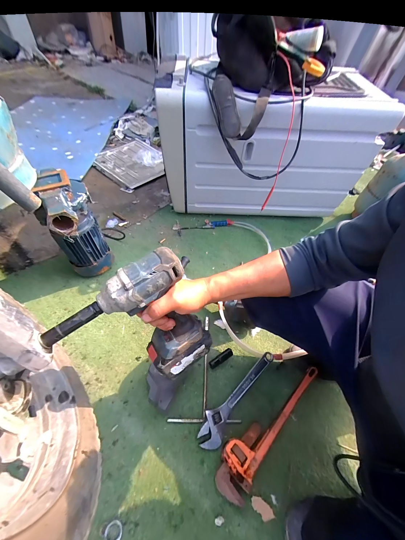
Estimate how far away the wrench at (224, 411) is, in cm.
53.9
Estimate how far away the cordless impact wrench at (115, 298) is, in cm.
37.9
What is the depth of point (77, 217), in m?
0.586
